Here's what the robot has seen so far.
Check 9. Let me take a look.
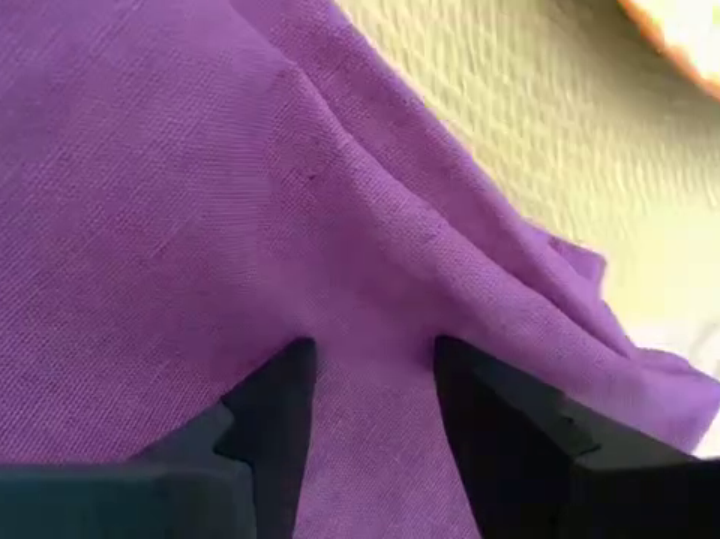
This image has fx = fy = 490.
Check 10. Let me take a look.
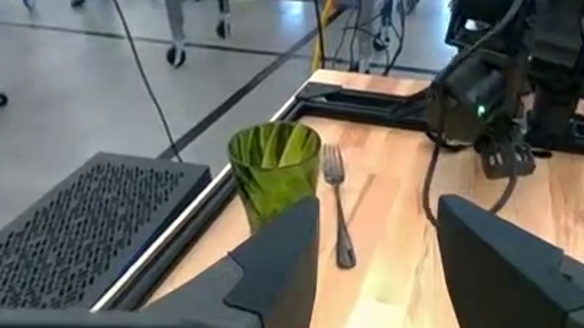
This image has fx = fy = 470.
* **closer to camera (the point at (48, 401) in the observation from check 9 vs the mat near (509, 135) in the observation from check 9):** the point at (48, 401) in the observation from check 9
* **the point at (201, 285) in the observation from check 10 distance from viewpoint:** 7 centimetres
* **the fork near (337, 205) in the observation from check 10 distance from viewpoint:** 55 centimetres
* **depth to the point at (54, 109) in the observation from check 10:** 256 centimetres
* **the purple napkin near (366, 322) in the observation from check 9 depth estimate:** 11 centimetres
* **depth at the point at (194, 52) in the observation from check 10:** 317 centimetres
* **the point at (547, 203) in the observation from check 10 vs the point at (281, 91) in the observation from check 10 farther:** the point at (281, 91) in the observation from check 10
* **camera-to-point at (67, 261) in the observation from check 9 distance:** 9 centimetres
